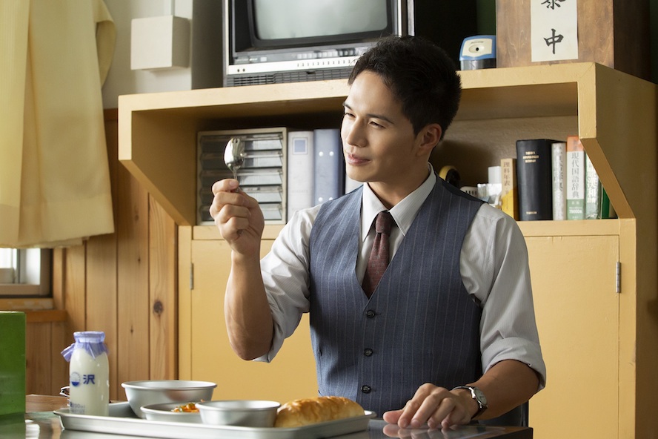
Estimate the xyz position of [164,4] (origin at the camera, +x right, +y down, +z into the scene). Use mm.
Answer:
(-507, -665, 2801)

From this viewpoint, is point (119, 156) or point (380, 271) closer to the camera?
point (380, 271)

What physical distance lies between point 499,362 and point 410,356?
0.15 m

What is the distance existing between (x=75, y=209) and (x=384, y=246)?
1398mm

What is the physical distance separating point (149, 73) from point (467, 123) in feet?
3.29

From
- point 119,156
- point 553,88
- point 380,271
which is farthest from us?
point 119,156

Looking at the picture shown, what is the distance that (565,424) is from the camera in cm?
223

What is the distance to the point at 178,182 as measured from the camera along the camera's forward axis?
2.72 m

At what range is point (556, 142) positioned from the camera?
90.1 inches

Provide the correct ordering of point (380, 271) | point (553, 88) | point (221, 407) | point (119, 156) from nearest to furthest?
point (221, 407) < point (380, 271) < point (553, 88) < point (119, 156)

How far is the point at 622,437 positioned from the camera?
2154mm

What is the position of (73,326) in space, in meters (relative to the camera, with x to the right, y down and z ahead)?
(-0.83, 0.35, 2.94)

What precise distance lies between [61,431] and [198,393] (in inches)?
7.0

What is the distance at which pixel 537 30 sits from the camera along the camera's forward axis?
216cm

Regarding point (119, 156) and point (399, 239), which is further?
point (119, 156)

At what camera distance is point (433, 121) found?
165 cm

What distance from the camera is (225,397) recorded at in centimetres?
266

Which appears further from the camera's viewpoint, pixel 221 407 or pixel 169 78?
pixel 169 78

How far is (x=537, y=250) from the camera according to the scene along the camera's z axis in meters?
2.27

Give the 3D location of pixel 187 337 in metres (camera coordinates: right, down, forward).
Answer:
(-0.42, 0.35, 2.71)

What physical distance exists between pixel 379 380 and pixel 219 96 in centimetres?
116

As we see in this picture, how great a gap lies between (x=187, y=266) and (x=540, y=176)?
3.57ft

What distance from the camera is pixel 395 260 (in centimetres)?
159
